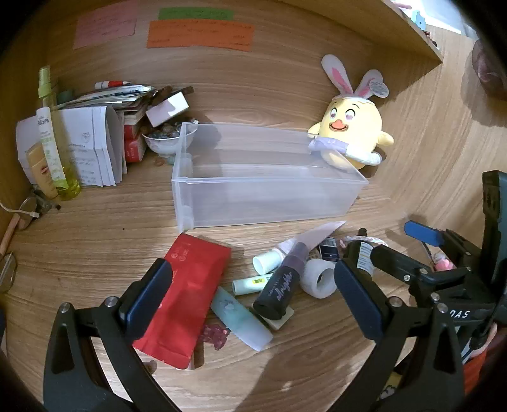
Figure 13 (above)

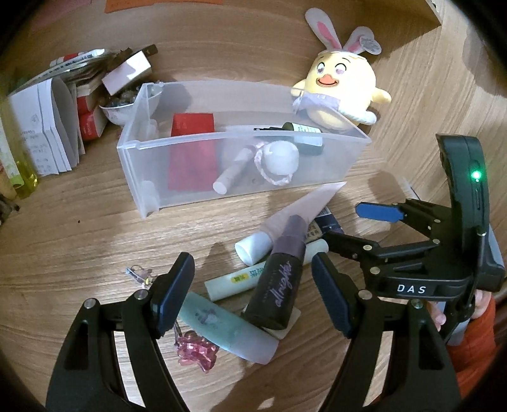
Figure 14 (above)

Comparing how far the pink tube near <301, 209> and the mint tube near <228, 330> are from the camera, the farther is the pink tube.
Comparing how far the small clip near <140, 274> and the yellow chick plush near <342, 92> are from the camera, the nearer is the small clip.
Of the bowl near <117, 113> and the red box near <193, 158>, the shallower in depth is the red box.
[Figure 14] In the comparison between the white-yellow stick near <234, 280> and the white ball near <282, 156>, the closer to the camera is the white-yellow stick.
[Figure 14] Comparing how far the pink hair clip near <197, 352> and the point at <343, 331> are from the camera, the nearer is the point at <343, 331>.
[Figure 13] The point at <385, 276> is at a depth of 21 centimetres.
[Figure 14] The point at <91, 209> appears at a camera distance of 15 centimetres.
